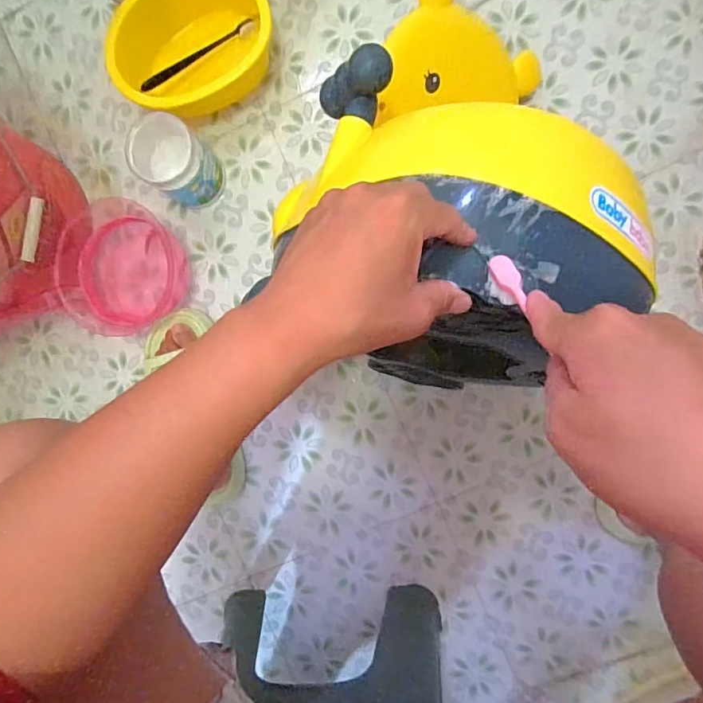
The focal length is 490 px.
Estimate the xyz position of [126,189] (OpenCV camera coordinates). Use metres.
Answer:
(-0.331, -0.237, 0.720)

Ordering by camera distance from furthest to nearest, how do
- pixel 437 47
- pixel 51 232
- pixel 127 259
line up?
pixel 127 259 > pixel 51 232 > pixel 437 47

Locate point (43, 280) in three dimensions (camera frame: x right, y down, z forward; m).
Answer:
(-0.396, -0.090, 0.625)

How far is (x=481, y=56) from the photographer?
22.95 inches

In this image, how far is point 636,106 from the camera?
2.187 feet

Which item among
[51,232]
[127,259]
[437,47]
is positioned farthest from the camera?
[127,259]

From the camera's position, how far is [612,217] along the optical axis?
0.348 m

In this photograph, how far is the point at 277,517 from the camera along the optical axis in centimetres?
71.9

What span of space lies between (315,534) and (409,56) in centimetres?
63.1

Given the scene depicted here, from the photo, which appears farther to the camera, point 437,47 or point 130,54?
point 130,54

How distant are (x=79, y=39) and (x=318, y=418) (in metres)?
0.659

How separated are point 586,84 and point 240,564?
0.837 metres

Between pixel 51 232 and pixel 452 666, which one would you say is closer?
pixel 51 232

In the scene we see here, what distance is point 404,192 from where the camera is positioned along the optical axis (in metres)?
0.232

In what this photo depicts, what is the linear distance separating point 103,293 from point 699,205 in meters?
0.831

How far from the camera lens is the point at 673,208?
668 millimetres

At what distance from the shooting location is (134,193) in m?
0.720

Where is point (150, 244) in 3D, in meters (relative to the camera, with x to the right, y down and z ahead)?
(-0.289, -0.151, 0.699)

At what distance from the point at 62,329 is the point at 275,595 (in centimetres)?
51.2

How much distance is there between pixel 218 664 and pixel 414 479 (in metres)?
0.342

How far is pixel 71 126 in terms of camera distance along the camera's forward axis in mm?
725

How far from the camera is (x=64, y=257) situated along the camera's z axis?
0.654m

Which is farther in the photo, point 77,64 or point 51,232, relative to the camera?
point 77,64
